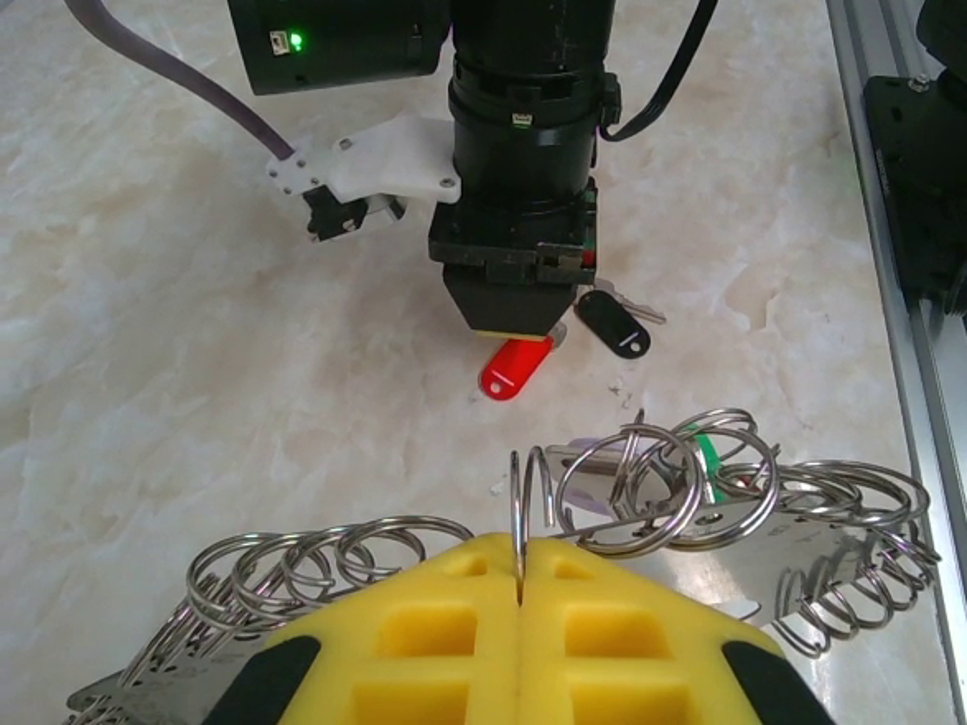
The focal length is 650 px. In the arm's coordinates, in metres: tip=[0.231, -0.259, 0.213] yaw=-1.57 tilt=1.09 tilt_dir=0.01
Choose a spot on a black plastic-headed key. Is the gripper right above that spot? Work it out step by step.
Black plastic-headed key: pixel (610, 325)
Spot straight below the gripper: (530, 720)
Error right in the image: about 0.044 m
Error up in the image: about 0.187 m
Image right, in the arm's axes = (cos(yaw), sin(yaw)) = (cos(-1.57), sin(-1.57)) = (0.001, -1.000)
Image up, in the arm's axes = (-sin(yaw), cos(yaw)) = (1.000, 0.001)
Move = error right * image right + error up * image up = 0.044 * (0.001, -1.000) + 0.187 * (1.000, 0.001) = (0.187, -0.044) m
Target = tip + move = (0.231, -0.259) + (0.187, -0.044) = (0.418, -0.303) m
Length of the move = sqrt(0.187^2 + (-0.044)^2) = 0.192 m
Lined up (within 0.02 m)? 0.192 >= 0.02, so no
